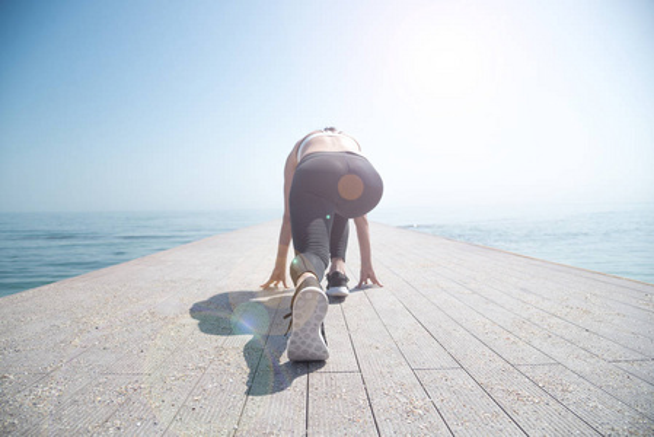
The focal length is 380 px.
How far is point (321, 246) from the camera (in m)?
1.32
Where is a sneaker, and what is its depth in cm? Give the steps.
Position in the image: (308, 324)
Opposite edges: (306, 360), (310, 278)
Apparent size = √((310 − 306)² + (360 − 278)²) = 82 px
Real size ≈ 25.0 cm
Depth = focal length × real size ÷ apparent size = 380 × 25.0 ÷ 82 = 115.9 cm
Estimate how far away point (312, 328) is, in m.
1.18
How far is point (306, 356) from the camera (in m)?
1.19
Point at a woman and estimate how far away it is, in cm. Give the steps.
Position in the image: (324, 230)
Opposite edges: (303, 359), (335, 128)
Apparent size = √((335 − 303)² + (359 − 128)²) = 233 px
Real size ≈ 84.4 cm
Depth = focal length × real size ÷ apparent size = 380 × 84.4 ÷ 233 = 137.6 cm
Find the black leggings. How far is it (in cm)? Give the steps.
Position in the image: (328, 206)
Opposite edges: (294, 280), (350, 153)
Apparent size = √((350 − 294)² + (280 − 153)²) = 139 px
Real size ≈ 50.4 cm
Depth = focal length × real size ÷ apparent size = 380 × 50.4 ÷ 139 = 137.8 cm
